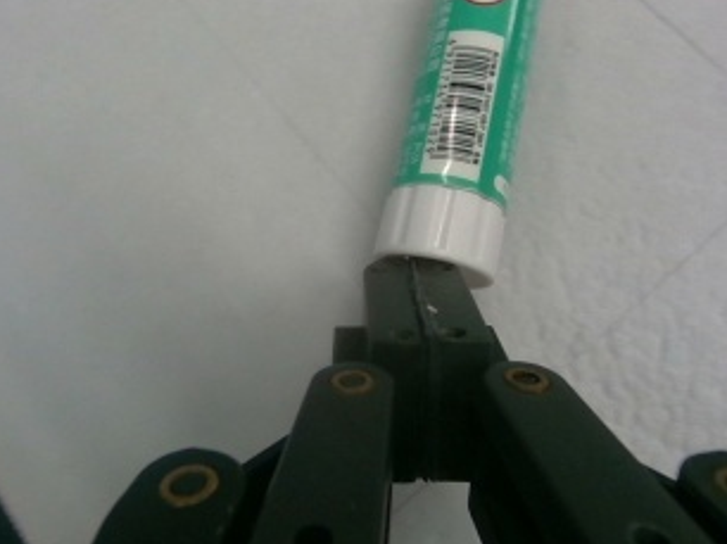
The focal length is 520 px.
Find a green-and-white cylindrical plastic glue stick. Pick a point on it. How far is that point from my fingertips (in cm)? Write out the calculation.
Where the fingertips would meet: pixel (401, 297), depth ~ 11.2 cm
Green-and-white cylindrical plastic glue stick: pixel (443, 214), depth ~ 9.6 cm
Ahead = object depth - fingertip depth = 9.6 - 11.2 = -1.6 cm
Right of the fingertips ~ 0.6 cm
Down from the fingertips ~ -1.6 cm
Straight-line distance = sqrt(ahead**2 + right**2 + down**2) = sqrt((-1.6)**2 + 0.6**2 + (-1.6)**2) = 2.3 cm
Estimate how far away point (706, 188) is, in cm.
12.5
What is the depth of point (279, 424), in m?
0.119
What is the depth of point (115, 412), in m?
0.122
